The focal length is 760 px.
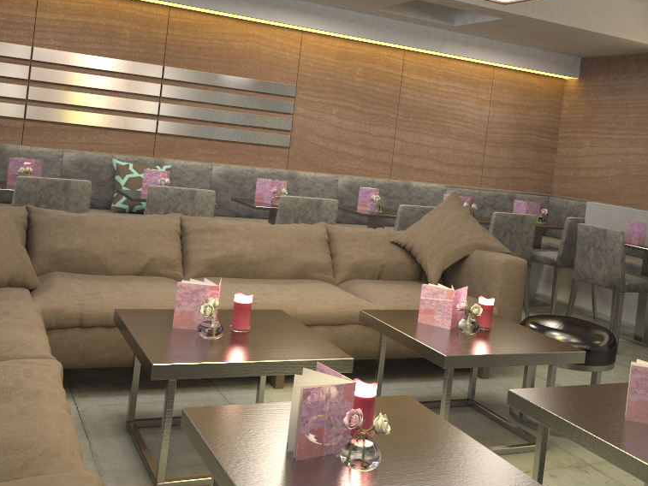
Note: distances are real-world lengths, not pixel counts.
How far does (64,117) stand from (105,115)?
279 mm

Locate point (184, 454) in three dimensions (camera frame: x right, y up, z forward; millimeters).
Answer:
(-470, -709, 2689)

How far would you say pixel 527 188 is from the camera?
7156 mm

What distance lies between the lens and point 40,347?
241 centimetres

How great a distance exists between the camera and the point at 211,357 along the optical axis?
7.85ft

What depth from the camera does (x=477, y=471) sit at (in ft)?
5.77

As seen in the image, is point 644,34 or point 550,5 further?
point 644,34

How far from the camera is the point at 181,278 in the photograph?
3.63m

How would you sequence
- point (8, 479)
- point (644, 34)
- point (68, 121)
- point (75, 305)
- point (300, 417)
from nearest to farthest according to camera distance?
point (8, 479) → point (300, 417) → point (75, 305) → point (68, 121) → point (644, 34)

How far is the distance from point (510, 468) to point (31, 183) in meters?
2.98

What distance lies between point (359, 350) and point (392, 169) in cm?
319

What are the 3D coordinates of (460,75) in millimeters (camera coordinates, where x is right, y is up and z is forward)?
(1231, 1497, 6641)

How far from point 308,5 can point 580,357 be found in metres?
3.76

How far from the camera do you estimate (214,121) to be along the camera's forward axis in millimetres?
5787

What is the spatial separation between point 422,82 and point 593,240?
2.28 metres

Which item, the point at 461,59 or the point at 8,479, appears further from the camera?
the point at 461,59

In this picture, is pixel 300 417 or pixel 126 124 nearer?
pixel 300 417

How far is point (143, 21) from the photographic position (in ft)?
17.8

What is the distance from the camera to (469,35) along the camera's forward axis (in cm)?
639

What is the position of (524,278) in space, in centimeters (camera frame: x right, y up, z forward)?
(103, -18, 390)

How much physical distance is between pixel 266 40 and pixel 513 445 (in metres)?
3.88

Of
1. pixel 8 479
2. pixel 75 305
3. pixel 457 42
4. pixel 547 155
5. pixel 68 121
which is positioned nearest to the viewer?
pixel 8 479

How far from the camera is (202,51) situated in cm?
565
